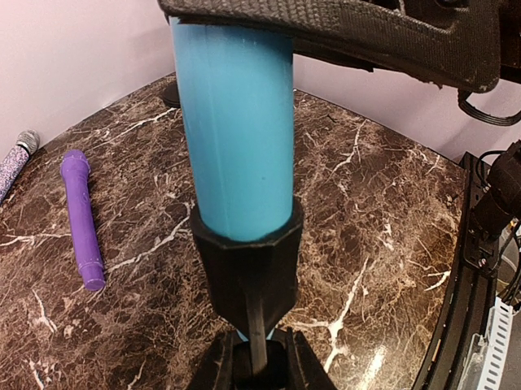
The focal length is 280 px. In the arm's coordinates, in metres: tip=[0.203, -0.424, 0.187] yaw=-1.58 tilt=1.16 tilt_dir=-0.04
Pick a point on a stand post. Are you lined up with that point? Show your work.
Stand post: at (256, 321)
Spot straight below the gripper: (260, 343)
Offset right in the picture ≈ -0.002 m
Offset up in the picture ≈ 0.006 m
Picture right, in the arm's axes = (cos(yaw), sin(yaw)) = (cos(-1.58), sin(-1.58)) = (-0.009, -1.000)
Picture up, in the arm's axes = (-sin(yaw), cos(yaw)) = (1.000, -0.009)
Move = offset right × picture right + offset up × picture up = -0.002 × (-0.009, -1.000) + 0.006 × (1.000, -0.009) = (0.006, 0.002) m
New position = tip + move = (0.203, -0.424) + (0.006, 0.002) = (0.209, -0.422) m
Distance to move = √(0.006² + 0.002²) = 0.006 m
Lined up (within 0.02 m)? 0.006 < 0.02, so yes
